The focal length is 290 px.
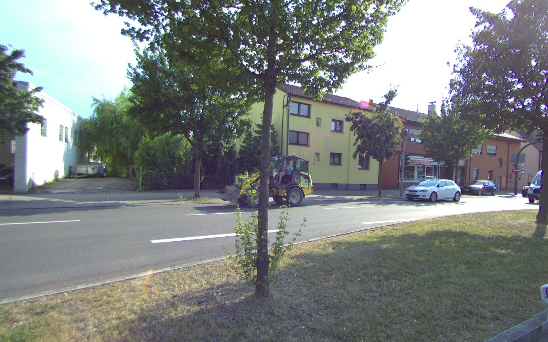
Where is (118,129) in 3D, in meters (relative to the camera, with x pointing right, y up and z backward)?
(-12.82, 3.31, -23.78)

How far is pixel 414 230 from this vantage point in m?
7.25

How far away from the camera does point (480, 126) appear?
1107 cm

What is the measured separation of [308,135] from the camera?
75.7ft

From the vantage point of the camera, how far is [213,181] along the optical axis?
19.6 metres

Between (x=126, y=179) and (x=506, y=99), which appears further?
(x=126, y=179)

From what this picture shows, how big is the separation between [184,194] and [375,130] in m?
13.0

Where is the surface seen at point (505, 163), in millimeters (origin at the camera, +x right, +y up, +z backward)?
(32548, 1001, -39822)

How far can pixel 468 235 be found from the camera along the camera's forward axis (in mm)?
6835

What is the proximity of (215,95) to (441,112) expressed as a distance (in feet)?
86.8

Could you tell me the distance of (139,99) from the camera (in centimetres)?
1332

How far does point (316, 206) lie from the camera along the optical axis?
42.5 ft

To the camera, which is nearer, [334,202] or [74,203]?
[74,203]

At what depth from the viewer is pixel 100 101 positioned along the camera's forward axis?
82.4 feet

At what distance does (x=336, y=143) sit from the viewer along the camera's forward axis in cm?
2465

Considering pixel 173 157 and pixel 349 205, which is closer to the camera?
pixel 349 205

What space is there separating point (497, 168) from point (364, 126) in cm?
3122

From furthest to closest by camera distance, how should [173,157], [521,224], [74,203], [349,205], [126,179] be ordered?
[173,157] > [126,179] > [349,205] > [74,203] > [521,224]

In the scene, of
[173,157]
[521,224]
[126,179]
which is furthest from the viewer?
[173,157]

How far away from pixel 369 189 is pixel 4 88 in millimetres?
23157

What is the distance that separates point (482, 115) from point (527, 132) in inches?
49.7

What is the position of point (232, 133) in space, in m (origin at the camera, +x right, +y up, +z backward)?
(-2.27, 1.93, -15.46)

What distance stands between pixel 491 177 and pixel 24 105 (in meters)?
47.5
